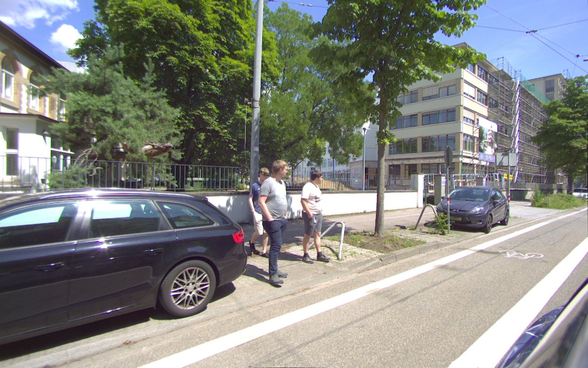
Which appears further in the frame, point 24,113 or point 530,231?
point 24,113

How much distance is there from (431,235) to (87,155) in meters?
11.7

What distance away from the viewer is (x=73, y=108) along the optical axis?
33.2 feet

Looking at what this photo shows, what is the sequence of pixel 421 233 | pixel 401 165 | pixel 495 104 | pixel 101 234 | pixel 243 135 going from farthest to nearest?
pixel 495 104 > pixel 401 165 > pixel 243 135 > pixel 421 233 > pixel 101 234

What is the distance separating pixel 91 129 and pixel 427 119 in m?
49.6

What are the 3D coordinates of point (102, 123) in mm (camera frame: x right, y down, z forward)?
(-6205, -1827, 10053)

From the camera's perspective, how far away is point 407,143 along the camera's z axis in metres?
56.7

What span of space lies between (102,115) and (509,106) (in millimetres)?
70036

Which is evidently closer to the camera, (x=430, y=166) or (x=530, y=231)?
(x=530, y=231)

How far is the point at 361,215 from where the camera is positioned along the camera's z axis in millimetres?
12616

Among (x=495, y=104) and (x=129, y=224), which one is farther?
(x=495, y=104)

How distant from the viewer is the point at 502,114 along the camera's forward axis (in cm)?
5542

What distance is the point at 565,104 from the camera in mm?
27226

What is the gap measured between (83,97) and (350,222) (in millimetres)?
10225

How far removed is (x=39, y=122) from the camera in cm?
1361

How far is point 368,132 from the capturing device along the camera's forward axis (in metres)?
65.6

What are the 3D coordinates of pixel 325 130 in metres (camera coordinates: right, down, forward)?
(2.47, -3.35, 21.26)

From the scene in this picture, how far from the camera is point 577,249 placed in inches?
273

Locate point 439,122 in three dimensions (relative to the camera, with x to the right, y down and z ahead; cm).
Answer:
(2272, -849, 4633)

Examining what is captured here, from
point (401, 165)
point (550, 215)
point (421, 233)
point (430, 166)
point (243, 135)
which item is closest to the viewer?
point (421, 233)

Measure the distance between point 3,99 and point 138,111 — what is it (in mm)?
7455

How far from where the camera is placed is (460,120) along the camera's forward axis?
145ft

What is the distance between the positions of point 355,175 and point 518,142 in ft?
183
